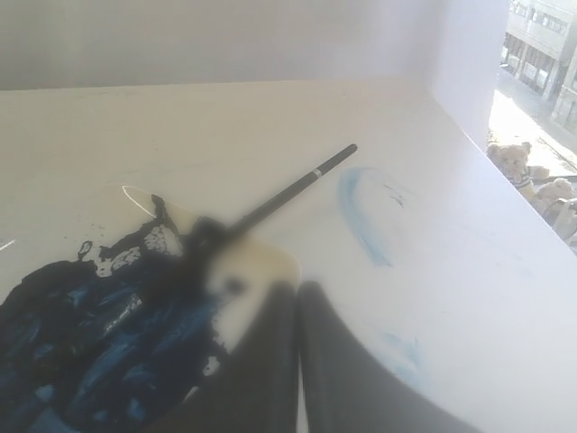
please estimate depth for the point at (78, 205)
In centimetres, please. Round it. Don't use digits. forty-three centimetres
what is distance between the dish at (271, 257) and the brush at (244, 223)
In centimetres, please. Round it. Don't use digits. four centimetres
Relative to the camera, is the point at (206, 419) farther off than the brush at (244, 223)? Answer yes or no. no
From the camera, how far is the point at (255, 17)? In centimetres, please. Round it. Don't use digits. seventy centimetres
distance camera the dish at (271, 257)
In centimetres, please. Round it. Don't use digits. thirty-four centimetres
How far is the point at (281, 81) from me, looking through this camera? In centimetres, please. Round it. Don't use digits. seventy-one centimetres
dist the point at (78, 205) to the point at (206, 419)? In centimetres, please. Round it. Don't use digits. forty-one centimetres
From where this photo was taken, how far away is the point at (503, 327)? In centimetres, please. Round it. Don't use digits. thirty-one centimetres
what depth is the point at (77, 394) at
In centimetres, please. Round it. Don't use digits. twenty-seven centimetres
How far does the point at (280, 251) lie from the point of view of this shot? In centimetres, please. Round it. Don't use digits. thirty-four centimetres
